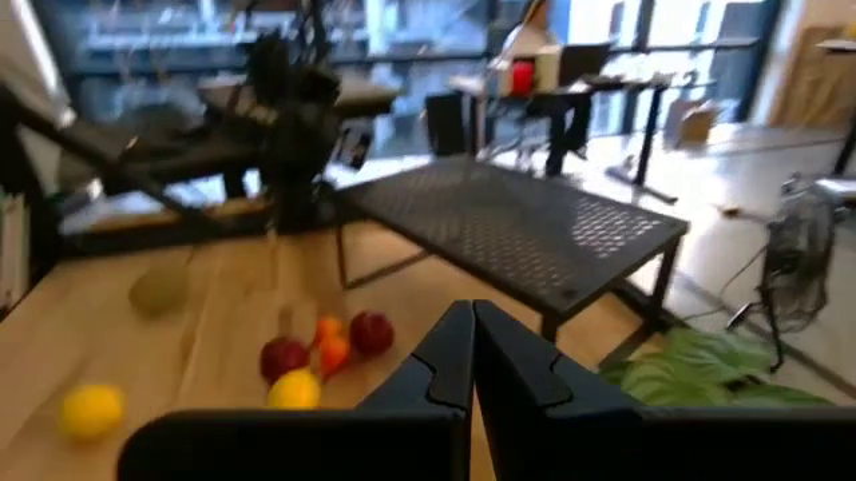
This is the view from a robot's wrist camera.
> How far is the yellow lemon @ column 296, row 392 from the fingertips, broken down into sideways, up-down and forward-back?
left: 13.1 centimetres, down: 19.4 centimetres, forward: 20.2 centimetres
> Determine if the end effector, advanced 15 centimetres along its pointing direction, would still be short of the plant. Answer yes or no.
no
> For the next grasp on the plant, shift left or shift right?
right
> Tell me the up/down offset of the plant relative to the end effector's line of sight in the wrist image.
down: 9.7 centimetres
